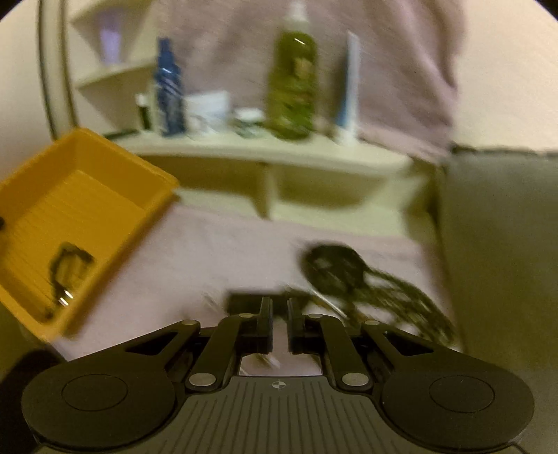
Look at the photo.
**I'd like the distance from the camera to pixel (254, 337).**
86 mm.

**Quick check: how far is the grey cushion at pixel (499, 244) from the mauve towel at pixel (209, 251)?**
293 mm.

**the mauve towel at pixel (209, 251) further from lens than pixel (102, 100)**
No.

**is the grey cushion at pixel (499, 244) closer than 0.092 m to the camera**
No.

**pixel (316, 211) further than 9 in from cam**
Yes.

